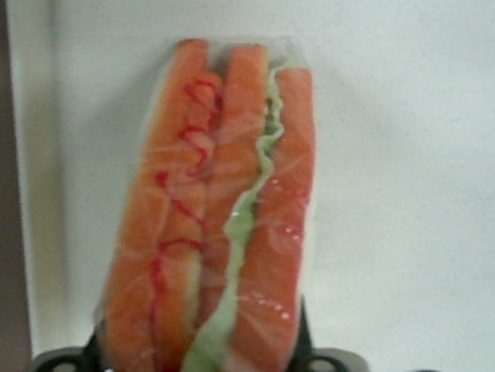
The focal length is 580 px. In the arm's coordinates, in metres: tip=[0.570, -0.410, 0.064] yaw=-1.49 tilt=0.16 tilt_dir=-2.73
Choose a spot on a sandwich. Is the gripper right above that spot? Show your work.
Sandwich: at (212, 232)
Going straight down, the gripper lands at: (211, 320)
Offset right in the picture ≈ 0.002 m
Offset up in the picture ≈ 0.039 m
Picture right, in the arm's axes = (cos(yaw), sin(yaw)) = (cos(-1.49), sin(-1.49)) = (0.081, -0.997)
Picture up, in the arm's axes = (-sin(yaw), cos(yaw)) = (0.997, 0.081)
Move = offset right × picture right + offset up × picture up = 0.002 × (0.081, -0.997) + 0.039 × (0.997, 0.081) = (0.039, 0.001) m
Target = tip + move = (0.570, -0.410) + (0.039, 0.001) = (0.609, -0.409) m
Distance to move = √(0.039² + 0.001²) = 0.039 m
Lined up (within 0.02 m)? 0.039 ≥ 0.02, so no
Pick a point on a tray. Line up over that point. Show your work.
Tray: at (491, 142)
Going straight down, the gripper lands at: (211, 320)
Offset right in the picture ≈ 0.105 m
Offset up in the picture ≈ 0.029 m
Picture right, in the arm's axes = (cos(yaw), sin(yaw)) = (cos(-1.49), sin(-1.49)) = (0.081, -0.997)
Picture up, in the arm's axes = (-sin(yaw), cos(yaw)) = (0.997, 0.081)
Move = offset right × picture right + offset up × picture up = 0.105 × (0.081, -0.997) + 0.029 × (0.997, 0.081) = (0.037, -0.102) m
Target = tip + move = (0.570, -0.410) + (0.037, -0.102) = (0.607, -0.512) m
Distance to move = √(0.037² + (-0.102)²) = 0.109 m
Lined up before the move (within 0.02 m)? 0.109 ≥ 0.02, so no
